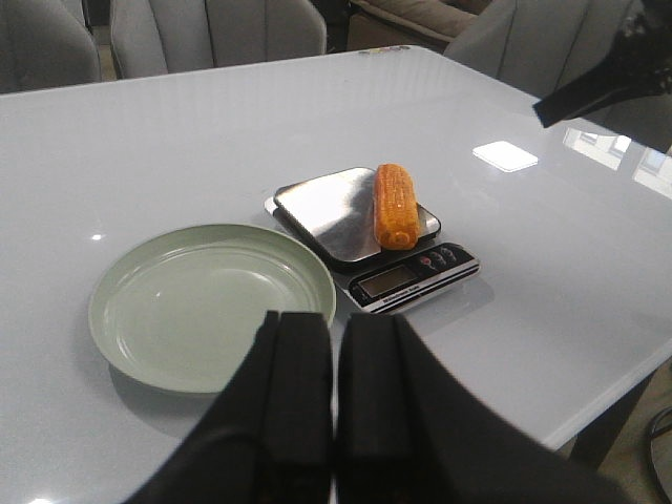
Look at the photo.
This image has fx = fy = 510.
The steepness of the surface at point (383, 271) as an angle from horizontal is 2°.
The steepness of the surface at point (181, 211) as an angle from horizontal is 0°.
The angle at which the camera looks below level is 39°.
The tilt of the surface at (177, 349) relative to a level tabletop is 2°.
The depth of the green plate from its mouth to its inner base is 0.02 m.
